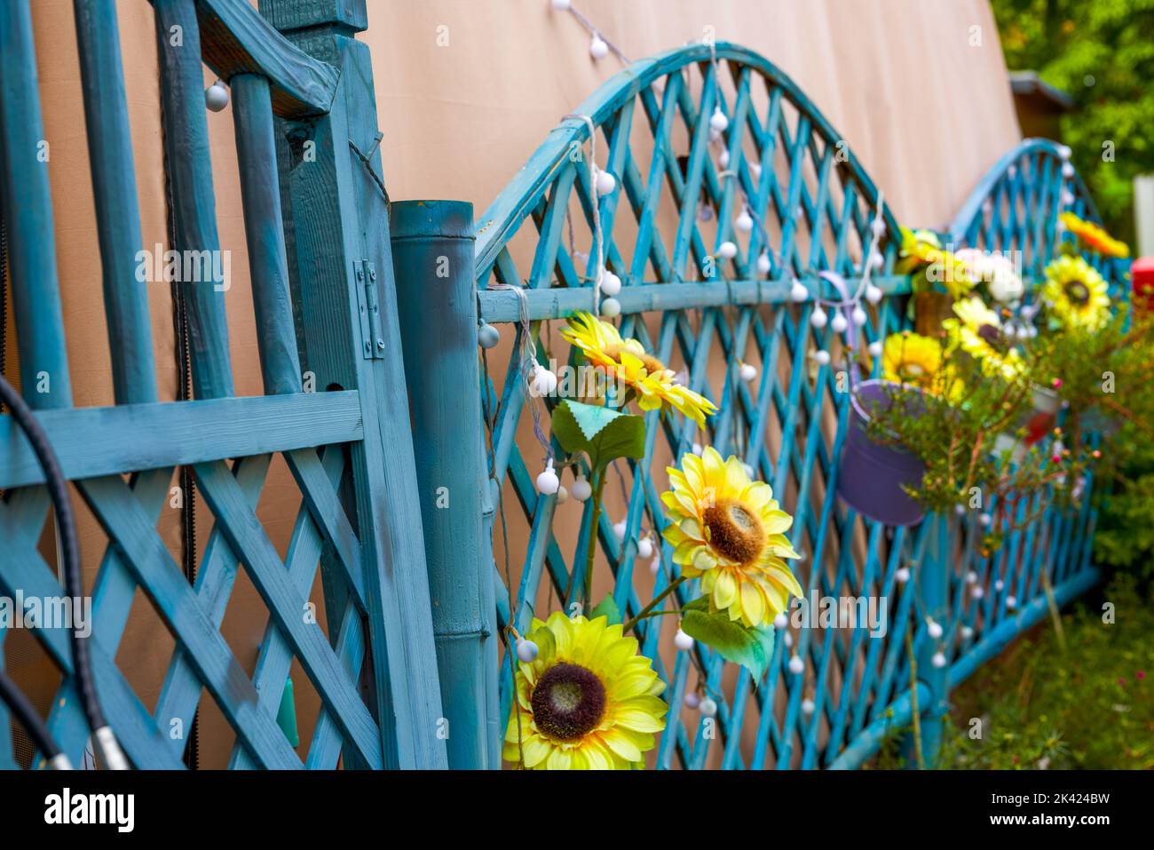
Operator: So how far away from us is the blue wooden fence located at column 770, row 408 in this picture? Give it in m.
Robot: 1.76 metres.
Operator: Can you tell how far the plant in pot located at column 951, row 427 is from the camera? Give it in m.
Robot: 1.69 metres.
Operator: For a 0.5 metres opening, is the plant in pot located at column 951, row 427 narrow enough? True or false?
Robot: True.
